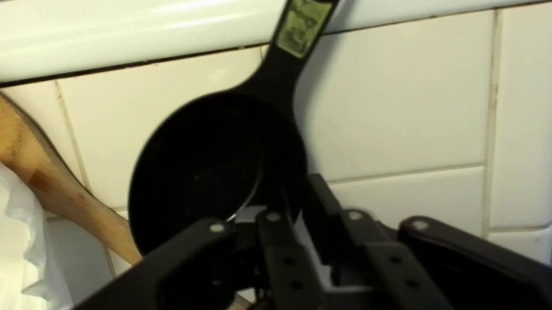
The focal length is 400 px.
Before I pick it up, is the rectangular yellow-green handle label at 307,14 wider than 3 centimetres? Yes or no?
no
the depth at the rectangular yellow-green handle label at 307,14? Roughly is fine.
approx. 18 centimetres
